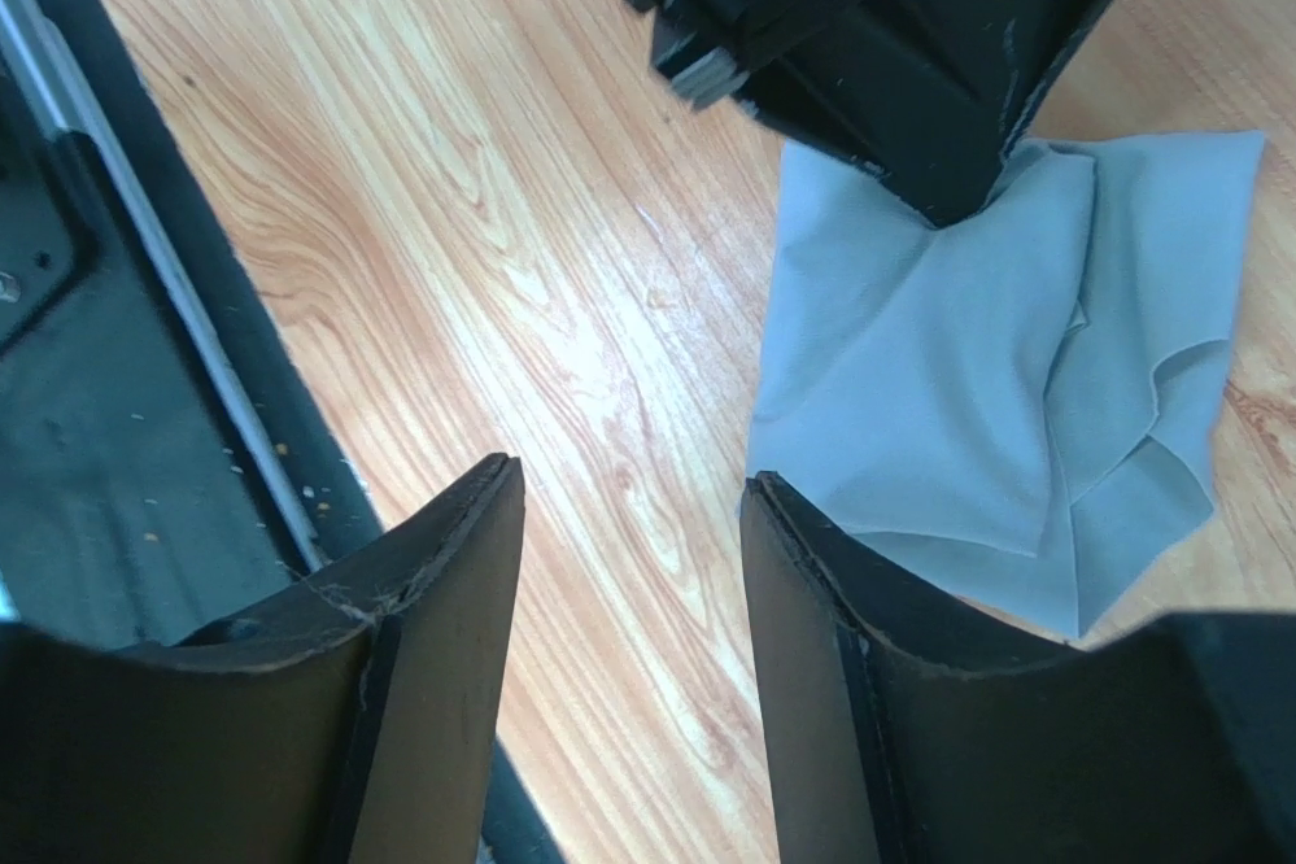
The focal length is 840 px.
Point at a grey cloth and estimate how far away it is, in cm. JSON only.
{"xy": [995, 349], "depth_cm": 17.1}
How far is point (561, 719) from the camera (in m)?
0.229
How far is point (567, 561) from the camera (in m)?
0.228
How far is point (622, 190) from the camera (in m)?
0.222
